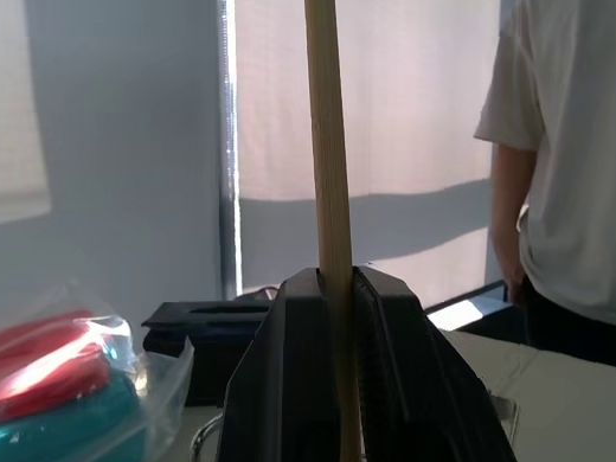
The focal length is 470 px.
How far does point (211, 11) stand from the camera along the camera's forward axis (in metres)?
0.895

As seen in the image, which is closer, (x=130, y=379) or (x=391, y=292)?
(x=391, y=292)

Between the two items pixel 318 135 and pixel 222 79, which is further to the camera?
pixel 222 79

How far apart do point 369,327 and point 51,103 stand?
0.761m

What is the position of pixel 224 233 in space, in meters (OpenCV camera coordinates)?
(-0.172, 0.006, 0.967)

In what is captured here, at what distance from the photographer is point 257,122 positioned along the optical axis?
990 millimetres

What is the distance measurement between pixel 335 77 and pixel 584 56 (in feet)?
2.608

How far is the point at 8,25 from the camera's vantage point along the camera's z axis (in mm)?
647

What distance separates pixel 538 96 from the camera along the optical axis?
813mm

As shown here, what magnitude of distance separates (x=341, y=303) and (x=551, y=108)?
2.724 ft

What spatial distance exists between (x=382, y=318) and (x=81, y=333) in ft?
1.381

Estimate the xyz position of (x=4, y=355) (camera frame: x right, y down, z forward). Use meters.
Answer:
(-0.272, 0.112, 0.405)

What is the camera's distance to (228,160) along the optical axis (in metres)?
0.949

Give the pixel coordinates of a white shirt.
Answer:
[589,140]

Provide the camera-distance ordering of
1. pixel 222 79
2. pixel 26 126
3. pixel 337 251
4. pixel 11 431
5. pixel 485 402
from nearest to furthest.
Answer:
pixel 485 402 → pixel 337 251 → pixel 11 431 → pixel 26 126 → pixel 222 79

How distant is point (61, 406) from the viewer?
1.144 ft

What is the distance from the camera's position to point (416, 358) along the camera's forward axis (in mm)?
66

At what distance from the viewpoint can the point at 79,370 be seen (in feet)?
1.235
